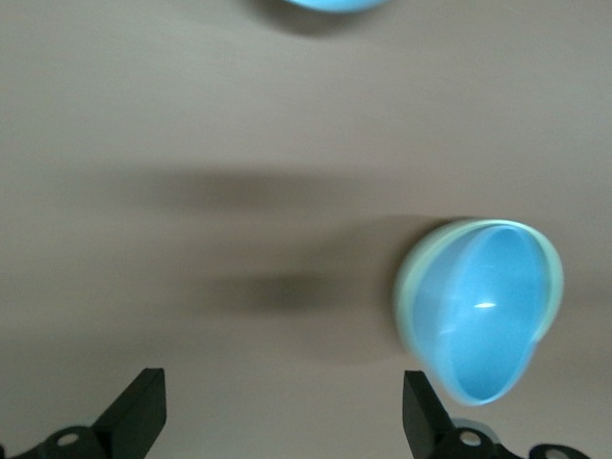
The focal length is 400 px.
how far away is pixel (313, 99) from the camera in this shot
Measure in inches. 11.9 in.
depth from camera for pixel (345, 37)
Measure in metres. It's 0.295 m away.
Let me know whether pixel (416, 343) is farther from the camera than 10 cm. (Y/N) Y
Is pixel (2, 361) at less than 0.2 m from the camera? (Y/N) N
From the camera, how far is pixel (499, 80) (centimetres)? Depth: 32.4 cm.
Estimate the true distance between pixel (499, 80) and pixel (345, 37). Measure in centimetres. ~13.3 cm
